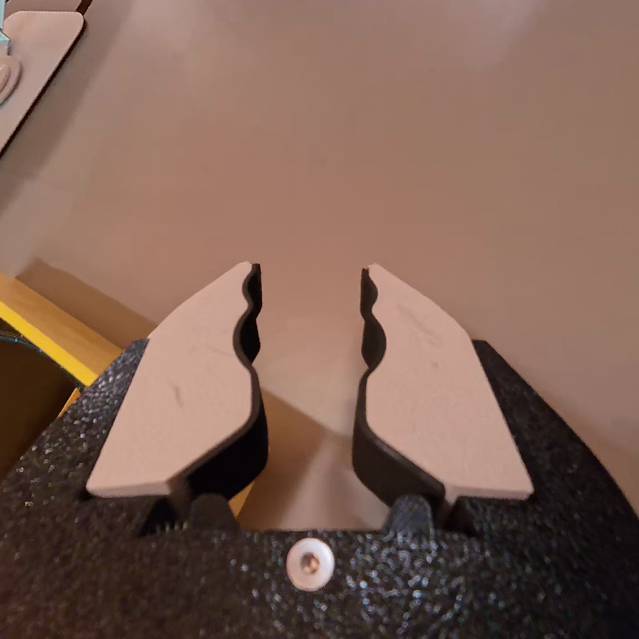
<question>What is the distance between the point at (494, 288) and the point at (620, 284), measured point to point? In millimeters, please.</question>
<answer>It's about 54 millimeters.</answer>
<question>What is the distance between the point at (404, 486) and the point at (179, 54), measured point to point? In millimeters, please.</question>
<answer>It's about 399 millimeters.</answer>
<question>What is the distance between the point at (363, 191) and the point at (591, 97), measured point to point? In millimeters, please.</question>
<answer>It's about 132 millimeters.</answer>
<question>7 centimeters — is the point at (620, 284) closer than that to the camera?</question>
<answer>No.</answer>
